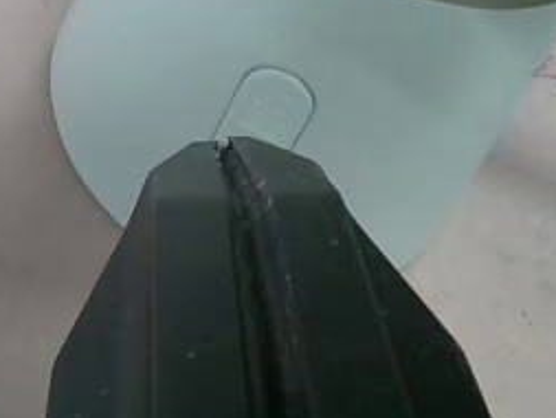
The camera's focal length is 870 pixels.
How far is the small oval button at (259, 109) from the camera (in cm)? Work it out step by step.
Physical size: about 1.0 cm
Edge pixels: (234, 96), (300, 131)
Size in the image = sqrt((300 - 234)^2 + (131 - 96)^2) = 75 px
Distance from the camera = focal length * physical size / size in the image = 870 * 1.0 / 75 = 11.6 cm
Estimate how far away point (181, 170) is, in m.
0.088
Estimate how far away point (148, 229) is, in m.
0.074
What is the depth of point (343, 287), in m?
0.068
